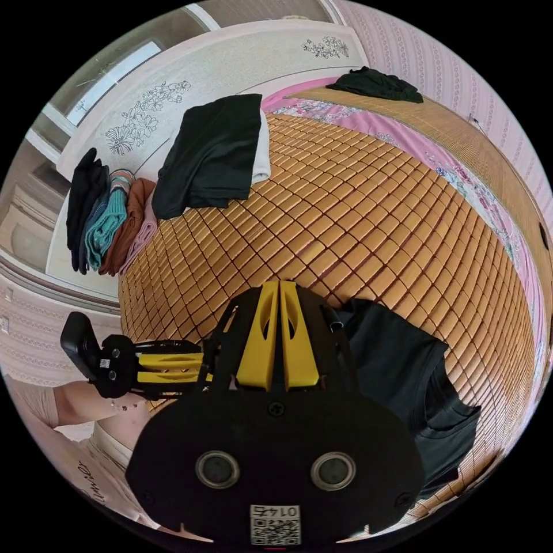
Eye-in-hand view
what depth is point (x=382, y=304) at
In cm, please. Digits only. 16.9
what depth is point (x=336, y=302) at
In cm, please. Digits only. 18.5
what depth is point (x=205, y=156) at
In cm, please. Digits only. 20.6
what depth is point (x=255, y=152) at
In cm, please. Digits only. 22.7
